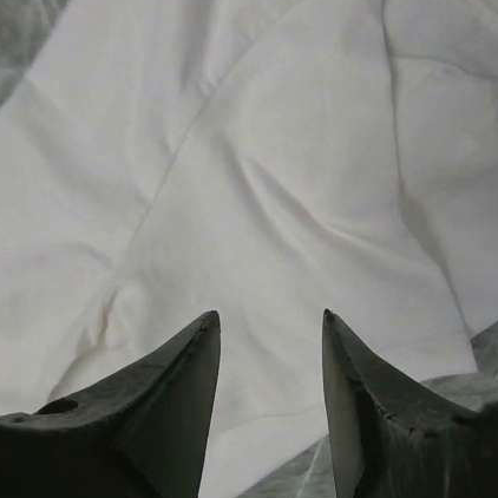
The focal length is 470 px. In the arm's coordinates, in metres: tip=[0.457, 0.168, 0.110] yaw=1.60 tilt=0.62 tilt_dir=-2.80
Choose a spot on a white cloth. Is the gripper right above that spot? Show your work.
White cloth: at (400, 157)
Spot straight below the gripper: (316, 251)
Gap right in the picture ~ 0.038 m
Gap up in the picture ~ 0.048 m
Picture right, in the arm's axes = (cos(yaw), sin(yaw)) = (cos(1.60), sin(1.60)) = (-0.029, 1.000)
Picture up, in the arm's axes = (-sin(yaw), cos(yaw)) = (-1.000, -0.029)
Move = gap right * picture right + gap up * picture up = 0.038 * (-0.029, 1.000) + 0.048 * (-1.000, -0.029) = (-0.049, 0.037) m
Goal = tip + move = (0.457, 0.168) + (-0.049, 0.037) = (0.408, 0.205) m
Distance to move = sqrt((-0.049)**2 + 0.037**2) = 0.061 m
Lined up (within 0.02 m)? 0.061 >= 0.02, so no
